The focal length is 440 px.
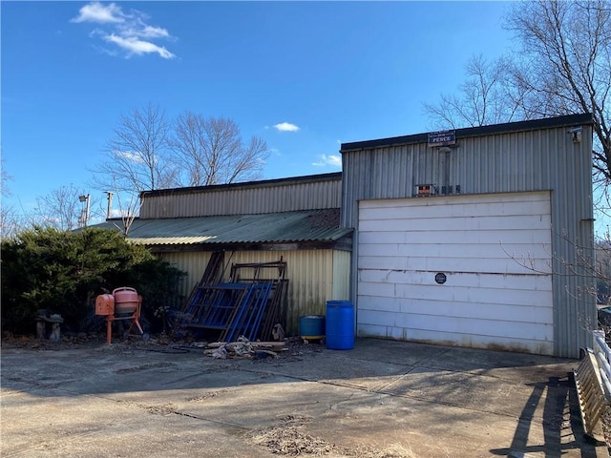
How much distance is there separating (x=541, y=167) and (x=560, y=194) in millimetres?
692

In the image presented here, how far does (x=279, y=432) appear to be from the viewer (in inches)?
179

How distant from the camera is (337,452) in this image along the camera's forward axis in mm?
4059

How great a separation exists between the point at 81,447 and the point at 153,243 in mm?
10255

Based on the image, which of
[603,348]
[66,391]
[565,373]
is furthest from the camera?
[565,373]

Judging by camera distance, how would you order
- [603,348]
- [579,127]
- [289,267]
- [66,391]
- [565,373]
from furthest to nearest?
[289,267] → [579,127] → [565,373] → [66,391] → [603,348]

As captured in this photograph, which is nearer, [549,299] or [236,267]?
[549,299]

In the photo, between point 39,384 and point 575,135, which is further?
point 575,135

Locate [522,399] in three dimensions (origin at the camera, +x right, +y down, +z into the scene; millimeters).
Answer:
(3000, 2354, 6090)

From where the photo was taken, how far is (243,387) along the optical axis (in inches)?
252

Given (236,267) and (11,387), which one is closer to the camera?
(11,387)

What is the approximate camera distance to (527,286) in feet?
31.0

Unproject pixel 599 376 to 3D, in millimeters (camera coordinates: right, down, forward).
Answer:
(3525, 1771, 5293)

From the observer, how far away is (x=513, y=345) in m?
9.52

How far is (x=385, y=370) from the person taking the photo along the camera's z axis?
7664mm

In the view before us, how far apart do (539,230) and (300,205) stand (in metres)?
7.72

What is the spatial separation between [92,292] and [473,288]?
370 inches

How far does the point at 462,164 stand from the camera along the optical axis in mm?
10375

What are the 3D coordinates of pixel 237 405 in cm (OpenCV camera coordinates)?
(-85, 221, 549)

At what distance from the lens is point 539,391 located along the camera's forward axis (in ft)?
21.3

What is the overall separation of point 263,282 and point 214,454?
7.51 meters

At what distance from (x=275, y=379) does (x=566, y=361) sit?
5865 mm

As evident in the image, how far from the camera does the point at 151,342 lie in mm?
10578
